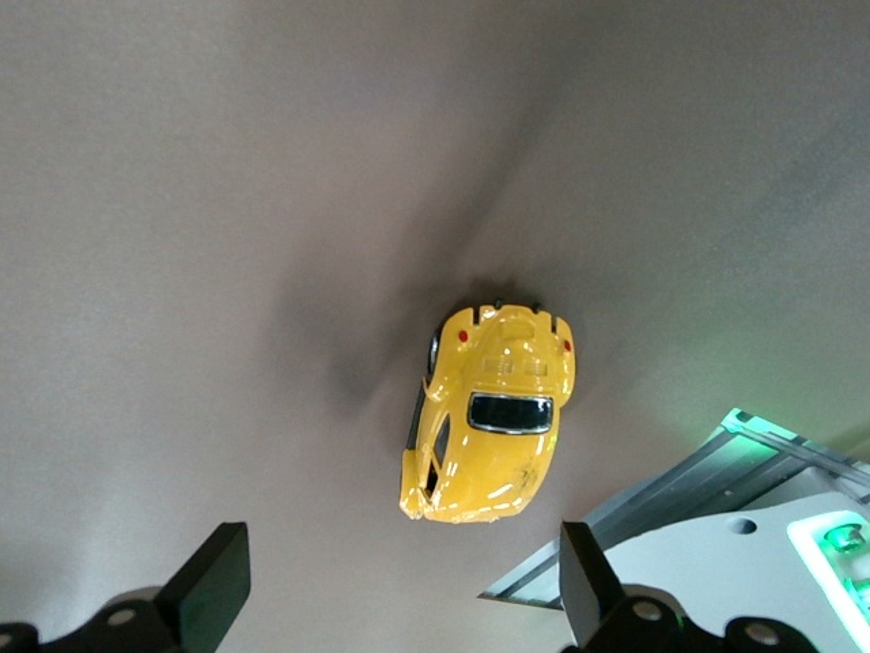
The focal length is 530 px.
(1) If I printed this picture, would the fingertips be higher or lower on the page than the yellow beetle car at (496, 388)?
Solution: lower
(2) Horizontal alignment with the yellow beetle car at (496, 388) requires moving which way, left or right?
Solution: right
